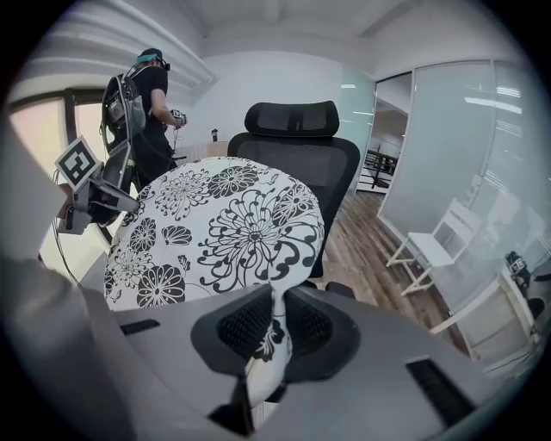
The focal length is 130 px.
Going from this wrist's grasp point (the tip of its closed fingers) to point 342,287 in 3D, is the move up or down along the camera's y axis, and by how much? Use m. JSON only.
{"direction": "down", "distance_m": 0.120}

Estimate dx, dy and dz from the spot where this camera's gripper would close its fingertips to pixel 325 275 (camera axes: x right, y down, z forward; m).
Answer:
(0.410, 0.410, 0.921)

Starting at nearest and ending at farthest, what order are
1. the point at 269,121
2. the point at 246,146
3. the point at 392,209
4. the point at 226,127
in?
the point at 269,121, the point at 246,146, the point at 392,209, the point at 226,127

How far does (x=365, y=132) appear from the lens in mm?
1847

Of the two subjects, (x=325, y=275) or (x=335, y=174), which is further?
(x=325, y=275)

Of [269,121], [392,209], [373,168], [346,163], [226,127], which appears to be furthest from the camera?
[373,168]

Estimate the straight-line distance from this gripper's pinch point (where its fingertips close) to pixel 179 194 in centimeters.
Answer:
24.6

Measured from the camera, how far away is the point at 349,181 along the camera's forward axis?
15.73 inches

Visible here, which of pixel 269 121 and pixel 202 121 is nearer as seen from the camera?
pixel 269 121

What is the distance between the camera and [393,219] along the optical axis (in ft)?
4.99

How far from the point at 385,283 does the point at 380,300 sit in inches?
7.75

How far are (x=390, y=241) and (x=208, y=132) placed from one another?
317.1cm

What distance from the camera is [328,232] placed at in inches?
17.28

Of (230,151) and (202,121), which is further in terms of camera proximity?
(202,121)

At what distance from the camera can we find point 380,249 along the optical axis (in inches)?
49.34

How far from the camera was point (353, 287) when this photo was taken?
2.977 feet

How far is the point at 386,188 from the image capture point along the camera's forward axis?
9.178 ft

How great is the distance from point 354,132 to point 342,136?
0.26 meters

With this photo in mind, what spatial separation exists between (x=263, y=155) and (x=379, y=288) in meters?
1.30

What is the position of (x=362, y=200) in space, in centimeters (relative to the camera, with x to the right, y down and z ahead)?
(174.2, -42.4, 237.1)

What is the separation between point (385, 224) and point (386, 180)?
2.13m

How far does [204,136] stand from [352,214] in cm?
274.5

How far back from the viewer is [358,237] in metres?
1.44

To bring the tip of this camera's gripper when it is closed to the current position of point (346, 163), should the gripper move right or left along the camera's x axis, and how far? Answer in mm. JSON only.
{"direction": "right", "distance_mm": 241}

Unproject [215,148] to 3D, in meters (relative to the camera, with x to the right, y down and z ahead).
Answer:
(-0.869, -1.015, 1.585)

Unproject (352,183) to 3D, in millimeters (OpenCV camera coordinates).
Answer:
(1553, -789, 2431)

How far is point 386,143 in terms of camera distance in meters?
2.15
